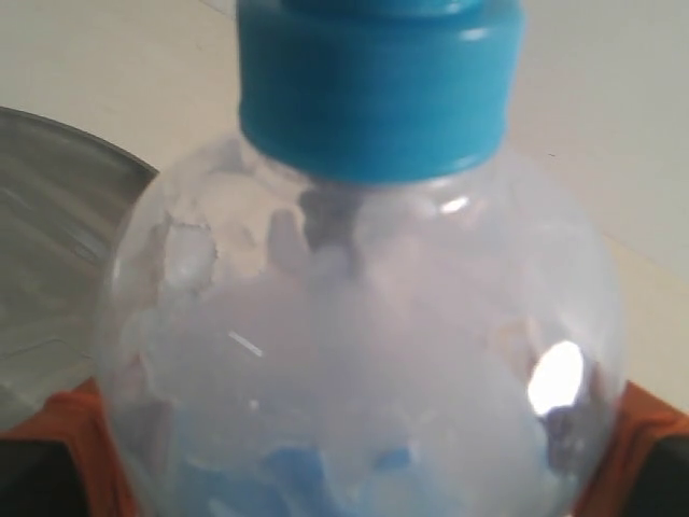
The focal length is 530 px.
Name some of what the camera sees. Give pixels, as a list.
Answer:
- blue bottle (354, 322)

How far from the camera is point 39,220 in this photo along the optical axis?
0.886 ft

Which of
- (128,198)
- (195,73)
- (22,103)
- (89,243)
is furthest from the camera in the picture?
(195,73)

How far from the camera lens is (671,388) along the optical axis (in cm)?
41.0

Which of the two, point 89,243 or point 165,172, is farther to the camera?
point 165,172

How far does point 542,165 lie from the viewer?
519mm

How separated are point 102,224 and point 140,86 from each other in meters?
0.146

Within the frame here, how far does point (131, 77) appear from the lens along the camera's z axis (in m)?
0.388

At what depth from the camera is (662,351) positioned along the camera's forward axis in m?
0.439

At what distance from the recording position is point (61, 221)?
0.901 ft

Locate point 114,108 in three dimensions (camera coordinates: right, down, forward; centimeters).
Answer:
(-15.2, -8.7, 35.7)

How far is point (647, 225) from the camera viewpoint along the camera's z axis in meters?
0.527

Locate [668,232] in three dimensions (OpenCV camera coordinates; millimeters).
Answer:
(319, -6, 525)

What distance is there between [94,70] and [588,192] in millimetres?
446

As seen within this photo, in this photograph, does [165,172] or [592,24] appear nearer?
[165,172]

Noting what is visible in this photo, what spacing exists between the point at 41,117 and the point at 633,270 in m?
0.509

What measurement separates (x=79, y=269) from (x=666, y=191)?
0.497m

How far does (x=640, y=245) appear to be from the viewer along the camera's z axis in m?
0.542
